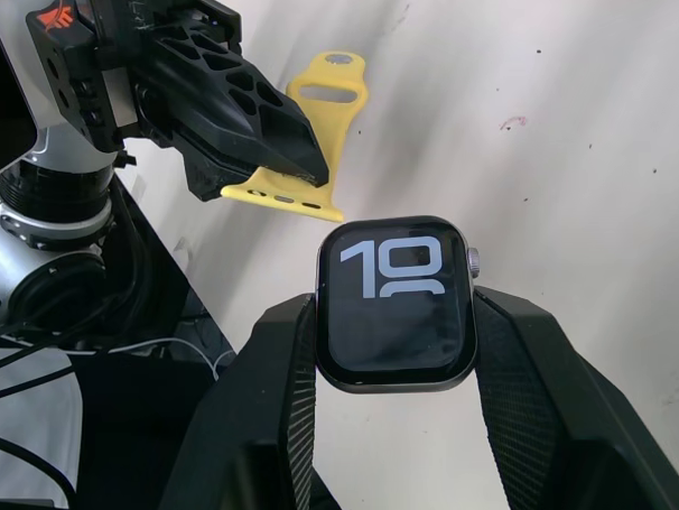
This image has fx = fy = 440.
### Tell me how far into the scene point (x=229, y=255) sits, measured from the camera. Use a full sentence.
Looking through the camera, point (x=229, y=255) is about 34.6 cm away.

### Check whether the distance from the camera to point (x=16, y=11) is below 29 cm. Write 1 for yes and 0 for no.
1

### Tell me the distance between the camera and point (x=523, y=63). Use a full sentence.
Relative to the camera, point (x=523, y=63) sits at a depth of 19.2 cm.

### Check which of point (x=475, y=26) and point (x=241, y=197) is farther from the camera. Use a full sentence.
Of the two, point (x=475, y=26) and point (x=241, y=197), the farther is point (x=475, y=26).

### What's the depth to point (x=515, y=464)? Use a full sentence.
From the viewpoint of this photo, point (x=515, y=464) is 7.2 cm away.

